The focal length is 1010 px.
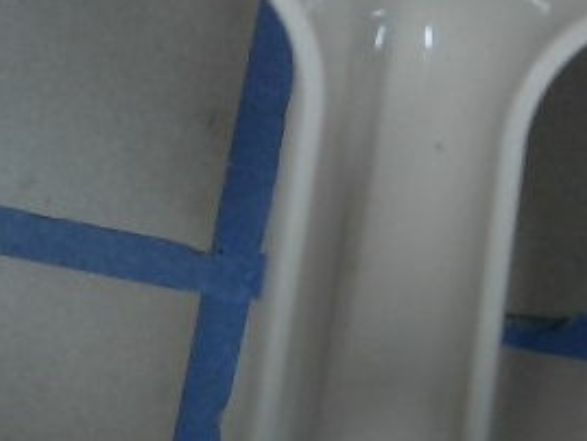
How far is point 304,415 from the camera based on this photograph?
5.23 inches

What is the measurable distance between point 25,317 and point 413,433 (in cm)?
10.4

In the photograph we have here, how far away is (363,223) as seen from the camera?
5.09 inches

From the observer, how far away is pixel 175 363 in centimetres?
21.2

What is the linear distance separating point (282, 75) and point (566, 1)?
3.05 inches

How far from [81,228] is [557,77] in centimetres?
9.9

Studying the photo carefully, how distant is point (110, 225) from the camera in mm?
204

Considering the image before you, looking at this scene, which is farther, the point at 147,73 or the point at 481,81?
the point at 147,73

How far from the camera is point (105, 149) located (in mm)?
200

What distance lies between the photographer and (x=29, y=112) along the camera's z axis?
0.649ft

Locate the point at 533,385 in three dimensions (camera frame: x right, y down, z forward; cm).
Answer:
(5.0, 3.4, 21.3)

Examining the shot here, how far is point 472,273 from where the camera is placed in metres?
0.131

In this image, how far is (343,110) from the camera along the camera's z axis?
12.4 cm

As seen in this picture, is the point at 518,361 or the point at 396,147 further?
the point at 518,361

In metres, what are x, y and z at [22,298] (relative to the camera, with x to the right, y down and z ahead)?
(-0.055, 0.016, 0.209)

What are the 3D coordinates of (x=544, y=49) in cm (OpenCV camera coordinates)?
(3.1, -2.1, 12.3)

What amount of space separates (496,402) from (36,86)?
11.4 cm

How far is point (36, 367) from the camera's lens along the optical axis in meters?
0.213

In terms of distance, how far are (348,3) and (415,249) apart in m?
0.032
